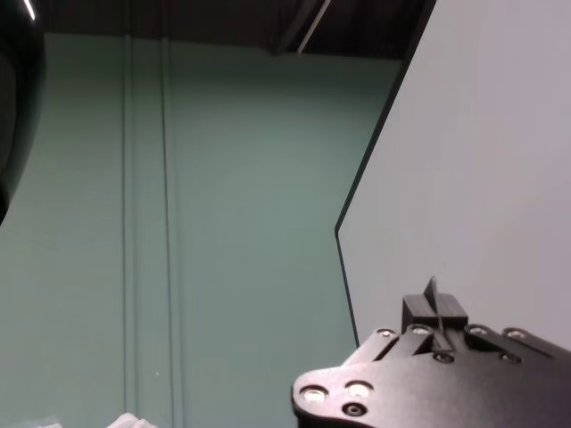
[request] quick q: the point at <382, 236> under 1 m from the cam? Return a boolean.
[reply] true
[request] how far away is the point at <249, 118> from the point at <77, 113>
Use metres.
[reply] 0.555 m
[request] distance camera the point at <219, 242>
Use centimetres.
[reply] 165.2 cm
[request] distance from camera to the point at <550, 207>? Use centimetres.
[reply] 35.9 cm
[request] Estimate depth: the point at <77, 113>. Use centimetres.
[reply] 173.1 cm
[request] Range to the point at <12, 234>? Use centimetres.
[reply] 151.7 cm
